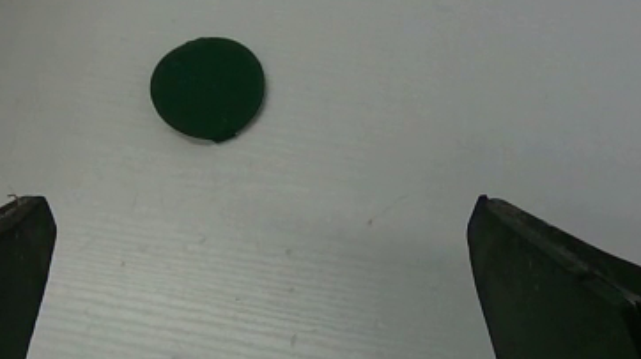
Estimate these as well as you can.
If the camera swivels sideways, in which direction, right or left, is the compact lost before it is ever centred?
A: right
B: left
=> A
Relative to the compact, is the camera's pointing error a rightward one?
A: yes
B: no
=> A
